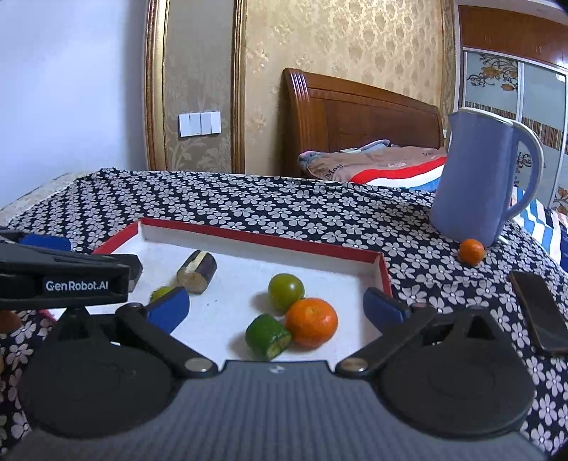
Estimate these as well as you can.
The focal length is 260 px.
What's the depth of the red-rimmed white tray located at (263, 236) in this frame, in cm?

30.8

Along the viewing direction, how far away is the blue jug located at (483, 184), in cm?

34.2

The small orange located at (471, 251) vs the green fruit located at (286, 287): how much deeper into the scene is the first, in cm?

7.7

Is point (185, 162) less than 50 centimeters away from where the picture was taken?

No.

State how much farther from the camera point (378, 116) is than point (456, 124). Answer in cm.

112.1

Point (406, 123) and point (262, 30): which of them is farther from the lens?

point (406, 123)

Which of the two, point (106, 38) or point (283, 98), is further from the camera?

point (283, 98)

